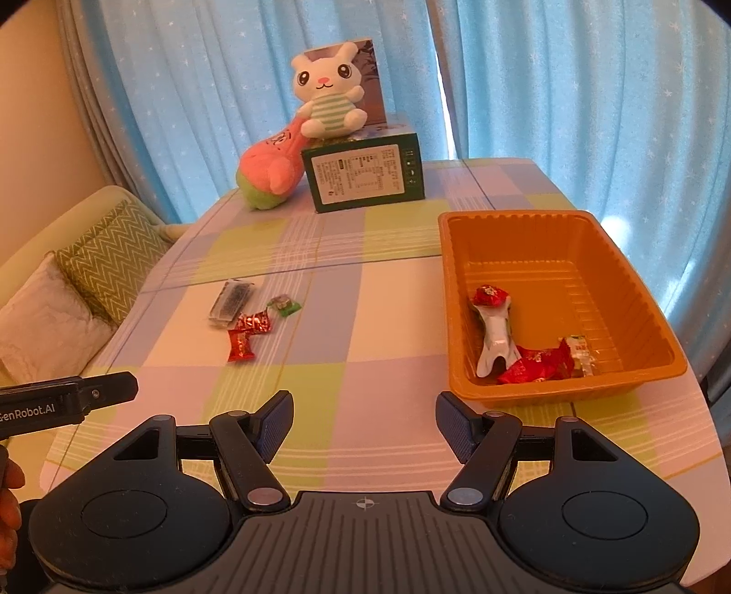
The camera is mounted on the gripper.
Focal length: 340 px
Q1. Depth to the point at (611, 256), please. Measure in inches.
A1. 12.2in

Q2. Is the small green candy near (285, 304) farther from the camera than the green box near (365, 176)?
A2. no

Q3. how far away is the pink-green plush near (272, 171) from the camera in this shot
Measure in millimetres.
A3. 609mm

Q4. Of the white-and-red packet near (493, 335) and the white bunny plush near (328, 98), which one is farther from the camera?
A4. the white bunny plush

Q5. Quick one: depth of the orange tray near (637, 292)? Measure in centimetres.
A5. 26.1cm

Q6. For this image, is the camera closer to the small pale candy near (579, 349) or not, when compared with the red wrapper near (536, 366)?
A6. no

